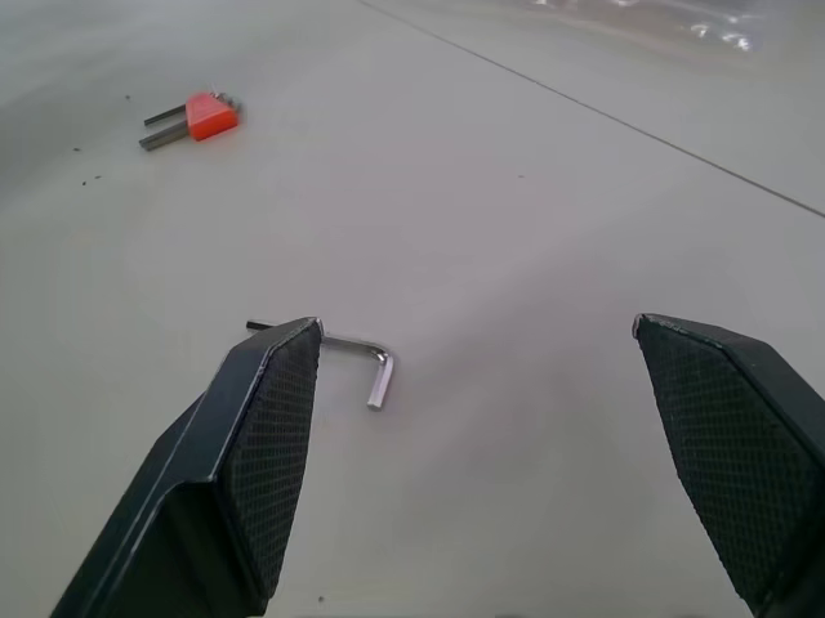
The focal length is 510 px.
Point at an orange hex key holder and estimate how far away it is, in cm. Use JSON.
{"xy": [210, 112], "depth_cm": 32.8}
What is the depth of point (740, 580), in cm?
7.0
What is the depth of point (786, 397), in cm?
6.5
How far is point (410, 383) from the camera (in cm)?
19.3
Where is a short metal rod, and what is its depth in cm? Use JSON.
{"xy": [379, 385], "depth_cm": 19.4}
